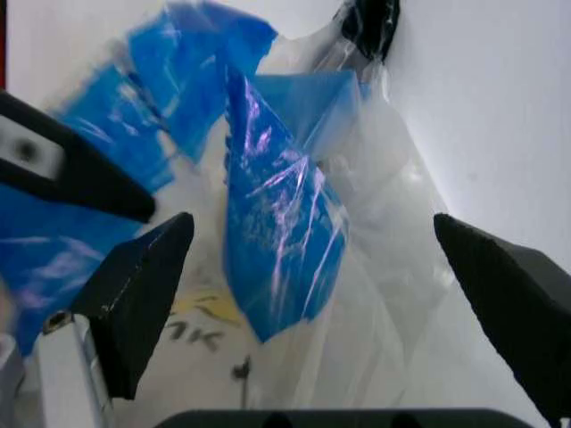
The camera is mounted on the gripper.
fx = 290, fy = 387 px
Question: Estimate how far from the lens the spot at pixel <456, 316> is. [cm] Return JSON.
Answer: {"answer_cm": 24.7}

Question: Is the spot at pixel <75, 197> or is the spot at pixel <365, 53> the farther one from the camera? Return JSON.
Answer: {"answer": "spot at pixel <365, 53>"}

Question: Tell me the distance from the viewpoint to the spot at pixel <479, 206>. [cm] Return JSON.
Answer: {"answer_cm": 23.0}

